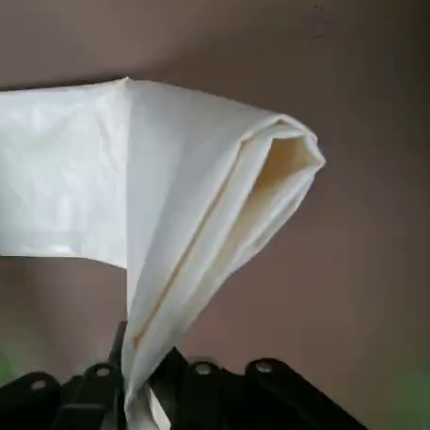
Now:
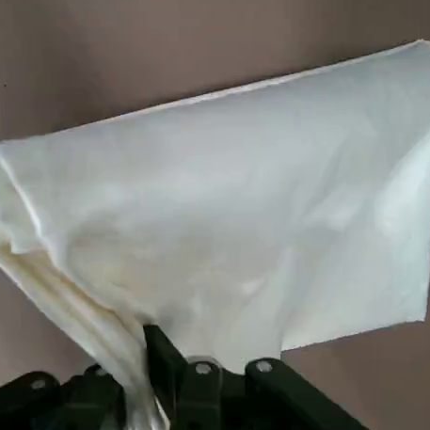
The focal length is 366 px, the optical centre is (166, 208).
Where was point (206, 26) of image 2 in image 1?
[12, 44]
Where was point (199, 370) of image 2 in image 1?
on the gripper
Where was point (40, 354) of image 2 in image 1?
out of view
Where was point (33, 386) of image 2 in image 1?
on the gripper
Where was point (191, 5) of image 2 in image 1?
[2, 27]
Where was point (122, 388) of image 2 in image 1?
on the gripper
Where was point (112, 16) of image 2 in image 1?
out of view
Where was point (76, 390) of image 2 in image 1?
on the gripper
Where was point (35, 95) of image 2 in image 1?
out of view
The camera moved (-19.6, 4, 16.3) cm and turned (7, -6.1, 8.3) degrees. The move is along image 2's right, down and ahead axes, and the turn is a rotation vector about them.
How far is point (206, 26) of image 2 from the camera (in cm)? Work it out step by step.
In image 1: (12, 44)
Lens distortion: small
Corrected for the turn = (12, 44) rotated by (-7, 6.1, -8.3) degrees = (44, 119)
Parallax in x = 44 − 206 = -162 px
Pixels from centre = 44 − 166 = -122 px
Depth = (focal length × move right − pixels from centre × move ahead) / parallax = (366 × (-19.6) − (-122) × 16.3) / (-162) = (-7173.6 − (-1988.6)) / (-162) = -5185 / (-162) = 32.0 cm
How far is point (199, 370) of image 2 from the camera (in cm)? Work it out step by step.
In image 1: it moves with the camera, so can't triangulate
Depth by eye ≈ 10.8 cm
